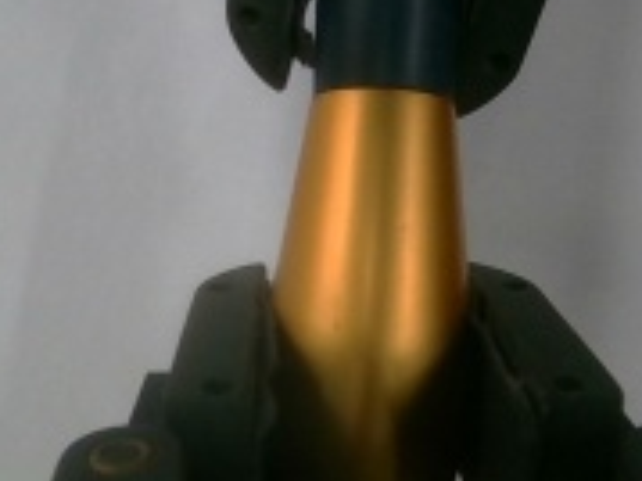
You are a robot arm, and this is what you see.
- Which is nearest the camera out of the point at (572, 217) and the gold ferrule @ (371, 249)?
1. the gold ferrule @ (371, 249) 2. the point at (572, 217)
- 1
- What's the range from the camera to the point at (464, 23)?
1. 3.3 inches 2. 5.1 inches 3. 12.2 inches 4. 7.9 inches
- 1
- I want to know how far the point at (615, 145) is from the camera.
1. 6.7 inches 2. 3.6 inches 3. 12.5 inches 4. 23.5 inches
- 1
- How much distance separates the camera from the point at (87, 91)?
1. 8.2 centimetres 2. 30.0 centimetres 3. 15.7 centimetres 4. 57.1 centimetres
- 3
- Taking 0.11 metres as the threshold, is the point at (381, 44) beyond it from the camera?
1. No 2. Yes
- 1
